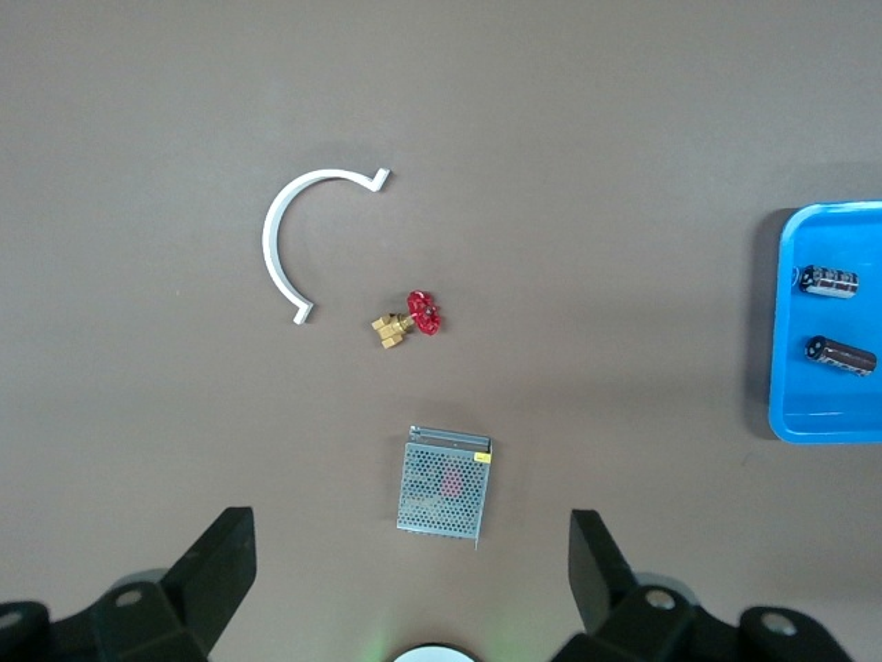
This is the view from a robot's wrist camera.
[request] How far are the pincers' tips from the red-handled brass valve?
A: 17 inches B: 11 inches C: 25 inches
[reply] A
